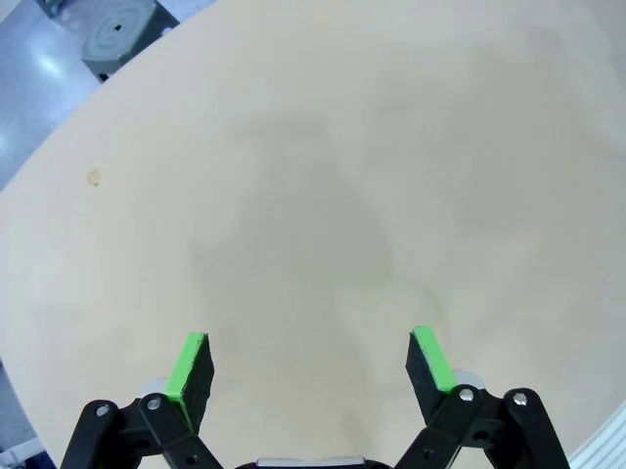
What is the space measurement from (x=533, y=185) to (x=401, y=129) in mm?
127

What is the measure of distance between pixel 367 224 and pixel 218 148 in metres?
0.143

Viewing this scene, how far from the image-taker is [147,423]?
8.6cm

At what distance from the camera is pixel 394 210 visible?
0.899 feet

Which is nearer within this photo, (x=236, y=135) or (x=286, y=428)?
(x=286, y=428)

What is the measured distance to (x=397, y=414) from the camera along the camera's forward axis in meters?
0.255

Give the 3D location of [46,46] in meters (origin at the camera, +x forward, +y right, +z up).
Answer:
(1.384, -1.510, 1.103)

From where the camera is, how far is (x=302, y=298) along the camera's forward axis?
0.897 feet

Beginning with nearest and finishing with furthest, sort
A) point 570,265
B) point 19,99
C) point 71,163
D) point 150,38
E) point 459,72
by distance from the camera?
point 570,265 < point 459,72 < point 71,163 < point 150,38 < point 19,99

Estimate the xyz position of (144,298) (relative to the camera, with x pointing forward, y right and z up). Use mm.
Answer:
(286, -148, -51)

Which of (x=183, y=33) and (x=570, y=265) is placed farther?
(x=183, y=33)

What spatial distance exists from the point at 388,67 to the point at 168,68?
0.217 meters

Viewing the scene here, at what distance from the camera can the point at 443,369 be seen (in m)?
0.108

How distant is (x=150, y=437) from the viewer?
0.088m

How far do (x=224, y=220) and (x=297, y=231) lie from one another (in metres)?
0.062

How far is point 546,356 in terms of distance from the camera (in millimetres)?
247

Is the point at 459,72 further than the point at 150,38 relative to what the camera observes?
No

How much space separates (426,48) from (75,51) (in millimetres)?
1852

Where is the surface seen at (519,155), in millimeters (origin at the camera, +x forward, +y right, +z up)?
(269, 182, 74)

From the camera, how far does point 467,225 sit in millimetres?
267

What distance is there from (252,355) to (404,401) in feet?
0.417

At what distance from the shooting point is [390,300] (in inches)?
10.50

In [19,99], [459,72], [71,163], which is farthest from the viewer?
[19,99]
